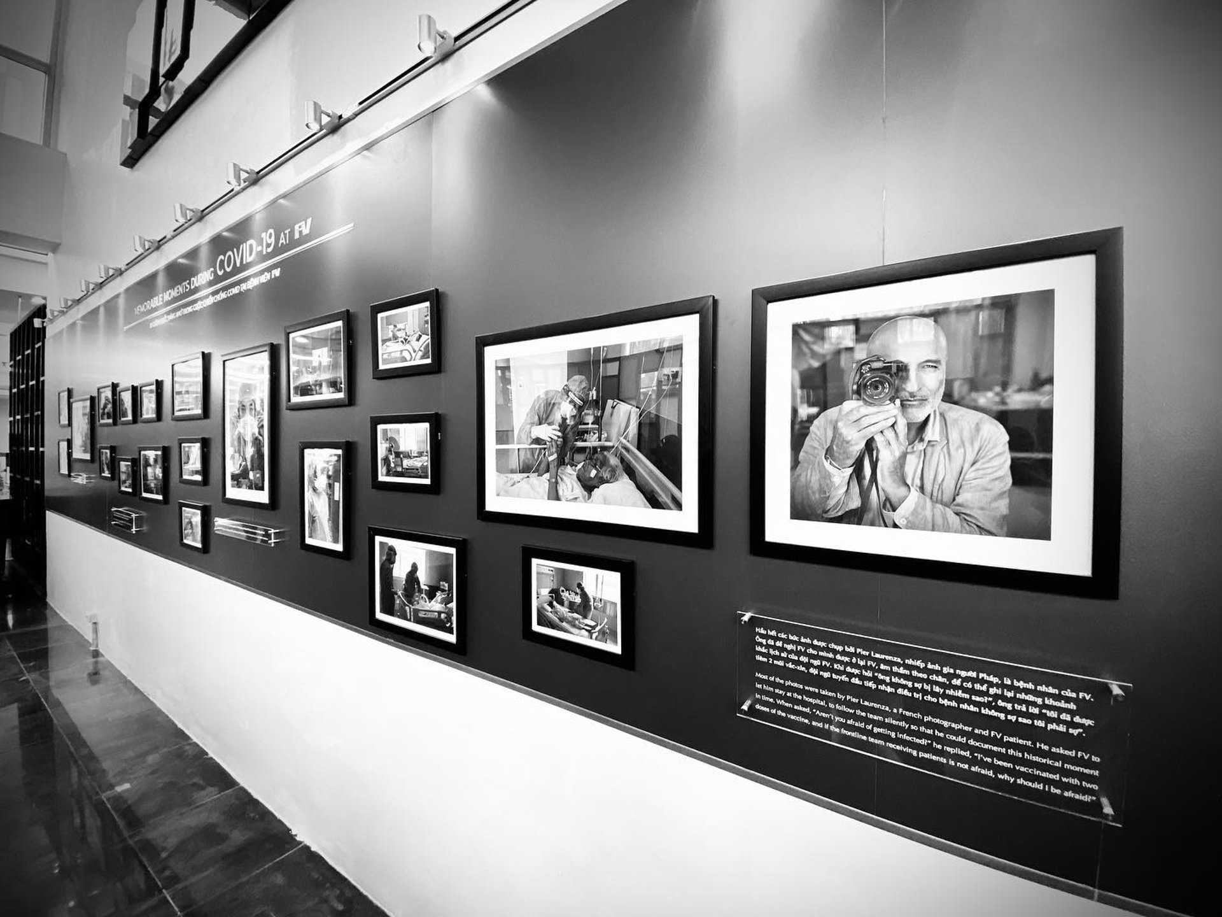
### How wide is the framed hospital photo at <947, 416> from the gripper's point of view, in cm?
~67.6 cm

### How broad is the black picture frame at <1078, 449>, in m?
~0.673 m

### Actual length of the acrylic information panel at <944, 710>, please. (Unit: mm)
~742 mm

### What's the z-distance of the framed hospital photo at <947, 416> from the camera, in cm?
~115.6 cm

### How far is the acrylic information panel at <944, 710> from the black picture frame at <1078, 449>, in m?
~0.529 m

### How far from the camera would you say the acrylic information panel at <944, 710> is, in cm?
~118.5 cm

